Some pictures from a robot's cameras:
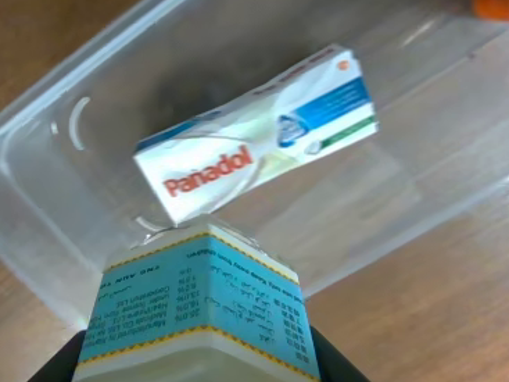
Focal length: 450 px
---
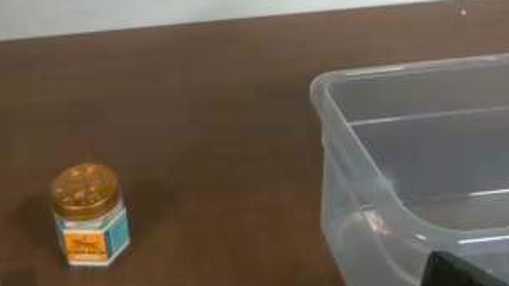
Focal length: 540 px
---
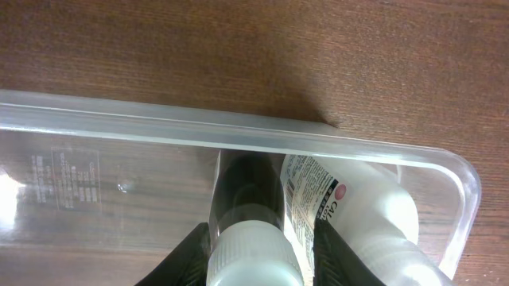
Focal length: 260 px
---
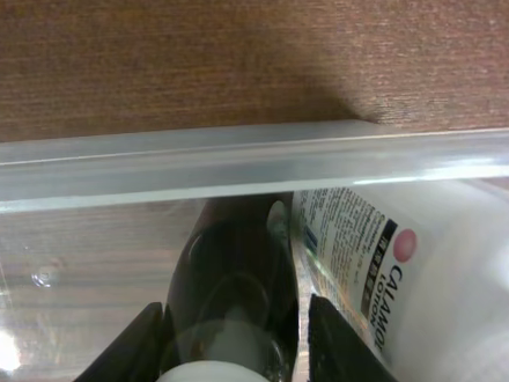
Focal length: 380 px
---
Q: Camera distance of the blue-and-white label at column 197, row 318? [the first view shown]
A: around 0.071 m
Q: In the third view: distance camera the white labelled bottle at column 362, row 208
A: around 0.093 m
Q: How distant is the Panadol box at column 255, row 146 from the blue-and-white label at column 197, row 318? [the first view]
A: around 0.169 m
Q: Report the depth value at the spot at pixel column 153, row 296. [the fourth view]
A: around 0.169 m
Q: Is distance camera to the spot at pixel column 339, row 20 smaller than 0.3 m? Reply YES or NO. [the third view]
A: YES
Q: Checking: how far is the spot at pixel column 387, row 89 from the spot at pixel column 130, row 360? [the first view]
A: around 0.242 m
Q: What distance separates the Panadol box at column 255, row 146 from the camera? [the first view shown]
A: around 0.234 m
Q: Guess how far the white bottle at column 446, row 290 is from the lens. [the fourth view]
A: around 0.067 m
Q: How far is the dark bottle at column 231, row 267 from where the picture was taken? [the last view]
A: around 0.093 m
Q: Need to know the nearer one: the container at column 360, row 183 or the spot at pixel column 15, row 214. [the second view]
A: the container at column 360, row 183
